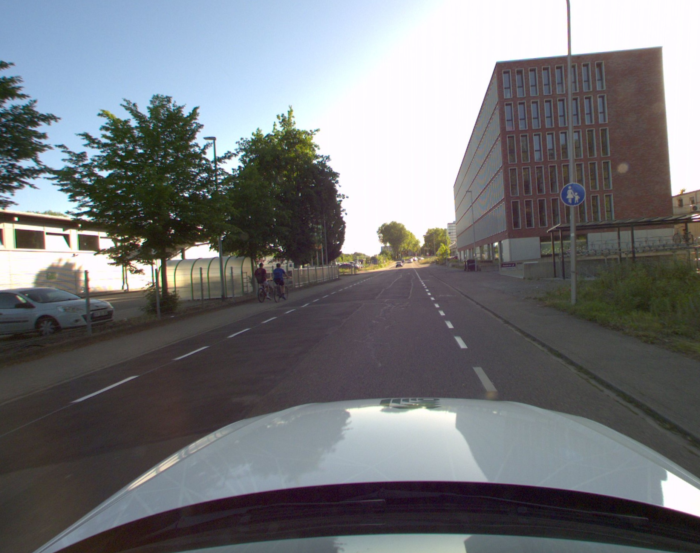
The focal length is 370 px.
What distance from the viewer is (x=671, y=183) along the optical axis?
31.8 m

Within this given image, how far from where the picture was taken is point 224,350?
24.8ft

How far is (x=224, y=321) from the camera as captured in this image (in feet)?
40.8

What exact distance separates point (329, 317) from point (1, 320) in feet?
30.4

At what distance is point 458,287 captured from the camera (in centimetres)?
1853

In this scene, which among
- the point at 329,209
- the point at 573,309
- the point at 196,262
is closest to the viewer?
the point at 573,309

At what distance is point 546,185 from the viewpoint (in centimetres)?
3411

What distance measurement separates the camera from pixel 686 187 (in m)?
49.9

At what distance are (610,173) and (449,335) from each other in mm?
37668

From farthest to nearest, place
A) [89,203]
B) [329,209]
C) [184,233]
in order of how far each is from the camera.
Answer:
[329,209]
[184,233]
[89,203]

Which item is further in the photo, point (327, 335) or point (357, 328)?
point (357, 328)

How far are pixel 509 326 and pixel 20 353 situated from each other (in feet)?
33.4

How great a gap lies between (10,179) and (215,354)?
16.5ft

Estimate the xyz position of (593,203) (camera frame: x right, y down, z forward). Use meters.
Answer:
(24.78, -7.31, 33.54)

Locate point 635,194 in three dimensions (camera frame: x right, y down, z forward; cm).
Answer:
(2889, -813, 3268)

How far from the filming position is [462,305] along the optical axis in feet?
39.2

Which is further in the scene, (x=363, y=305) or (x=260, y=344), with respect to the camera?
(x=363, y=305)

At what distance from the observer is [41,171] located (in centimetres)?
803

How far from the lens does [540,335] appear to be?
671 cm

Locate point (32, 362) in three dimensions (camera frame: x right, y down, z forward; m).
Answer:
(-6.14, 1.65, 8.38)

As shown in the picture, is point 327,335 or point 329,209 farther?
point 329,209

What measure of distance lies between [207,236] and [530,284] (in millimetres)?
14883

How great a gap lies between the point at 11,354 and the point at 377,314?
25.7 feet
